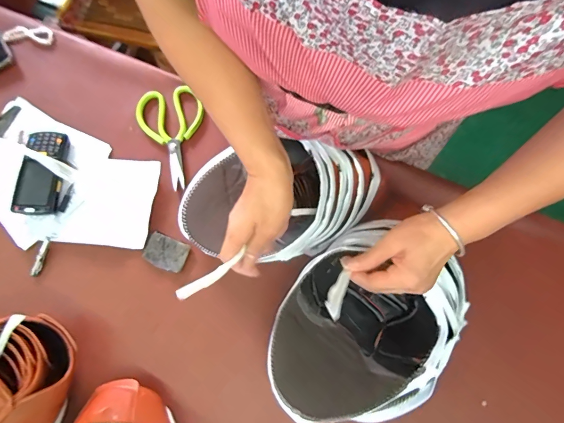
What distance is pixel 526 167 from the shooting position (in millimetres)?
383

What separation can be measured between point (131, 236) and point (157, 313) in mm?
129

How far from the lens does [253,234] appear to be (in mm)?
415

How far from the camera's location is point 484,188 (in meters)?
0.403

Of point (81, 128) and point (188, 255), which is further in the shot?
point (81, 128)

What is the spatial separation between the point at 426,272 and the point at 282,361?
0.707 ft

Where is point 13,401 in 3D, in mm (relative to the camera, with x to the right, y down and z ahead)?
(-316, 224, 409)

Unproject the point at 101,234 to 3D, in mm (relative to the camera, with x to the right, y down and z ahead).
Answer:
(-293, 38, 571)

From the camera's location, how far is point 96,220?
57.7cm

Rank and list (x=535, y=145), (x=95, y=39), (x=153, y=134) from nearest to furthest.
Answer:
(x=535, y=145), (x=153, y=134), (x=95, y=39)

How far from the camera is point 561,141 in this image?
36.9 cm

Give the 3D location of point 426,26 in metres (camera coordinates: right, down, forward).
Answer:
(0.068, -0.088, 0.177)

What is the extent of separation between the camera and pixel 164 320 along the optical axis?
0.542 m

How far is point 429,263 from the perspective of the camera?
40.2cm

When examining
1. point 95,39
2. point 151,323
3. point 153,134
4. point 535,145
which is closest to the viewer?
point 535,145

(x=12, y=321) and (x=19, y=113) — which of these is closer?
(x=12, y=321)

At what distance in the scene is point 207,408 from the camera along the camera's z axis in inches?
19.53

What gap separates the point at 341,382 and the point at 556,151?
34.8cm

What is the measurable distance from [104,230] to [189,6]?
384 millimetres

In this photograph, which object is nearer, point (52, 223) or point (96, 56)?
point (52, 223)

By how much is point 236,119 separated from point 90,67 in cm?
46.3

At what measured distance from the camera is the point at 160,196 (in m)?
0.588

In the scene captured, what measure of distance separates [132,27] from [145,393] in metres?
0.882
